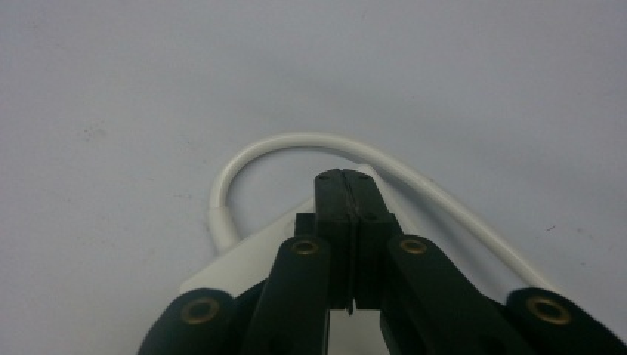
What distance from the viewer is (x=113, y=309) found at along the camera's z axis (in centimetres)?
13.2

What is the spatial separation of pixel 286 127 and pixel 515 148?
110 millimetres

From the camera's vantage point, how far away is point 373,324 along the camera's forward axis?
87 millimetres

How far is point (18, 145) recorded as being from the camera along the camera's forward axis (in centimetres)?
15.3

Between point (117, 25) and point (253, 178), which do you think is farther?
point (117, 25)

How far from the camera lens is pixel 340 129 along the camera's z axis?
155mm

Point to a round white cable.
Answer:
(296,142)

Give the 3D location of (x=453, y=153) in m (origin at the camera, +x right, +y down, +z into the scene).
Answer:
(0.067, -0.011, 0.152)

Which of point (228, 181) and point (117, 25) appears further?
point (117, 25)

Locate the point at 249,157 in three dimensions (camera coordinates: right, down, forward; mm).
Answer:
(-29, -9, 145)

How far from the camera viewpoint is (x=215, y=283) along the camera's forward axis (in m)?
0.091

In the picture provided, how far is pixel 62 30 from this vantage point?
0.564 feet

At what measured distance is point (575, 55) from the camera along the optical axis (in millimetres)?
168

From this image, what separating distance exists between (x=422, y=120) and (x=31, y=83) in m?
0.198

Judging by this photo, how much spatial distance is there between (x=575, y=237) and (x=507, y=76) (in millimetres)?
84

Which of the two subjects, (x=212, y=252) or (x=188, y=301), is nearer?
(x=188, y=301)

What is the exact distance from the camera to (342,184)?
0.316 feet

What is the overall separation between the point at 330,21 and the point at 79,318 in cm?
18.2
